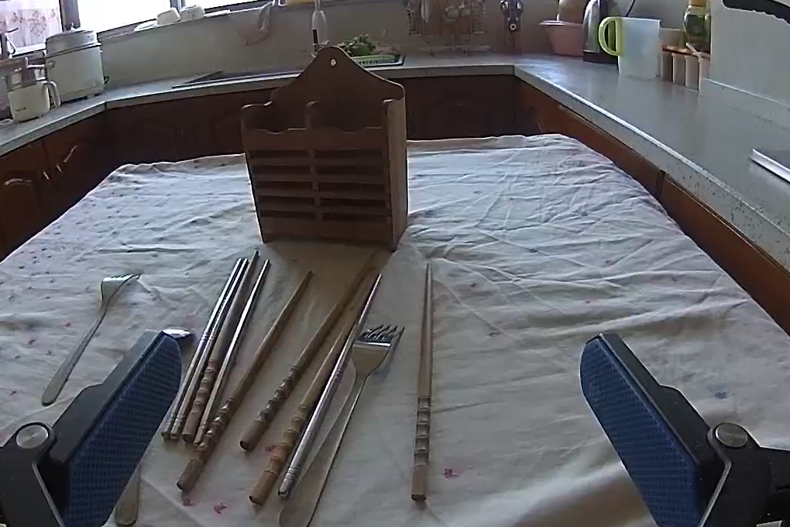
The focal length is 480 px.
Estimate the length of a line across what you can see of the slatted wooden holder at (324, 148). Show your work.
Physical span ~ 19.0 cm
Edge pixels: (322, 50), (325, 239)
Span in pixels = sqrt((325 - 322)**2 + (239 - 50)**2) = 189 px
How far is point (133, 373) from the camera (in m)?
0.08
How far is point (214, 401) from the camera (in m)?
0.27
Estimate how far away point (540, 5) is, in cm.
170.9
